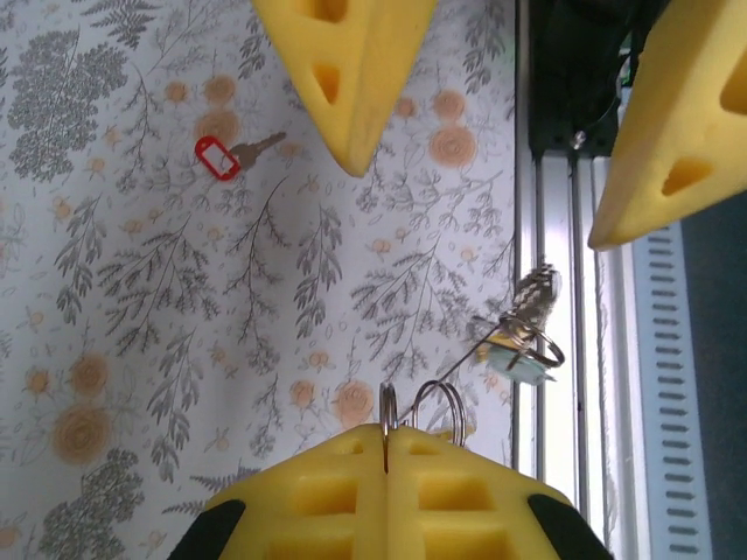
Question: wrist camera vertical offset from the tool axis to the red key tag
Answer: 3mm up

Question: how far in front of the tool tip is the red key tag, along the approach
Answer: approximately 321mm

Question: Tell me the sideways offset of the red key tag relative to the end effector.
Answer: 143mm to the left

